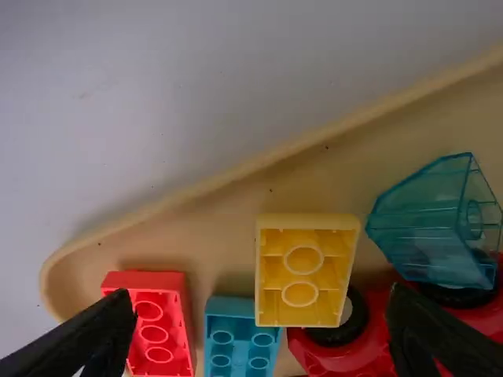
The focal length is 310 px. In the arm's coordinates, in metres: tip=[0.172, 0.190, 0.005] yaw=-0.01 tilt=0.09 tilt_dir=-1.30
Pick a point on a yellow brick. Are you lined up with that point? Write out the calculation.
Yellow brick: pixel (306, 271)
Spot straight below the gripper: (258, 274)
Error right in the image ≈ 0.016 m
Error up in the image ≈ 0.000 m
Image right, in the arm's axes = (cos(yaw), sin(yaw)) = (cos(-0.01), sin(-0.01)) = (1.000, -0.010)
Image up, in the arm's axes = (-sin(yaw), cos(yaw)) = (0.010, 1.000)
Move = error right × image right + error up × image up = 0.016 × (1.000, -0.010) + 0.000 × (0.010, 1.000) = (0.016, 0.000) m
Goal = tip + move = (0.172, 0.190) + (0.016, 0.000) = (0.188, 0.190) m
Distance to move = √(0.016² + 0.000²) = 0.016 m
Lined up (within 0.02 m)? 0.016 < 0.02, so yes
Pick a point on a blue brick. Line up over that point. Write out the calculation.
Blue brick: pixel (240, 338)
Spot straight below the gripper: (258, 274)
Error right in the image ≈ -0.009 m
Error up in the image ≈ -0.041 m
Image right, in the arm's axes = (cos(yaw), sin(yaw)) = (cos(-0.01), sin(-0.01)) = (1.000, -0.010)
Image up, in the arm's axes = (-sin(yaw), cos(yaw)) = (0.010, 1.000)
Move = error right × image right + error up × image up = -0.009 × (1.000, -0.010) + (-0.041) × (0.010, 1.000) = (-0.009, -0.041) m
Goal = tip + move = (0.172, 0.190) + (-0.009, -0.041) = (0.163, 0.149) m
Distance to move = √((-0.009)² + (-0.041)²) = 0.042 m
Lined up before the move (within 0.02 m)? 0.042 ≥ 0.02, so no
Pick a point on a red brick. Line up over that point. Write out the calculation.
Red brick: pixel (158, 322)
Spot straight below the gripper: (258, 274)
Error right in the image ≈ -0.045 m
Error up in the image ≈ -0.041 m
Image right, in the arm's axes = (cos(yaw), sin(yaw)) = (cos(-0.01), sin(-0.01)) = (1.000, -0.010)
Image up, in the arm's axes = (-sin(yaw), cos(yaw)) = (0.010, 1.000)
Move = error right × image right + error up × image up = -0.045 × (1.000, -0.010) + (-0.041) × (0.010, 1.000) = (-0.045, -0.041) m
Goal = tip + move = (0.172, 0.190) + (-0.045, -0.041) = (0.127, 0.149) m
Distance to move = √((-0.045)² + (-0.041)²) = 0.061 m
Lined up before the move (within 0.02 m)? 0.061 ≥ 0.02, so no
